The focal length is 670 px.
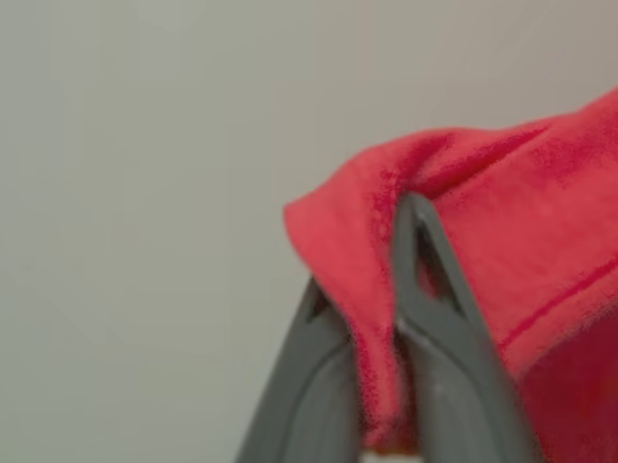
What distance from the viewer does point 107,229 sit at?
35.7cm

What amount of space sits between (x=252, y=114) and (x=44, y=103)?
99mm

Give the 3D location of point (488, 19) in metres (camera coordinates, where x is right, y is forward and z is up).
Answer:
(0.096, 0.344, 0.112)

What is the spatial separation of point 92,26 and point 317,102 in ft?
0.380

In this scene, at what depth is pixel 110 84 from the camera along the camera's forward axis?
340 mm

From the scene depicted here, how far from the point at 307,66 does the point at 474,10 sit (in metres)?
0.094

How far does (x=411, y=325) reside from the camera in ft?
0.261

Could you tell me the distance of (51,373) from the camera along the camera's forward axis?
0.380 metres

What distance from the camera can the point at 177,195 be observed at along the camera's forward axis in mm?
356

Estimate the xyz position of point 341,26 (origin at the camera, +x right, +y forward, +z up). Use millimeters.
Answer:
(17, 341, 105)

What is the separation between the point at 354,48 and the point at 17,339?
22.4cm

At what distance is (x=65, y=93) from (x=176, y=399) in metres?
0.170

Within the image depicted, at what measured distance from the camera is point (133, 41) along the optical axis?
0.337 m

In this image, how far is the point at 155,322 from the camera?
14.73 inches

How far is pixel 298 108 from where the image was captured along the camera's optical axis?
0.351m

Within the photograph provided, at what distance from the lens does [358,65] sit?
34.8cm

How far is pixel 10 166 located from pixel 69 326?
8.6 cm

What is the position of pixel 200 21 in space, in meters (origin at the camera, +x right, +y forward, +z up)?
(-0.054, 0.337, 0.104)
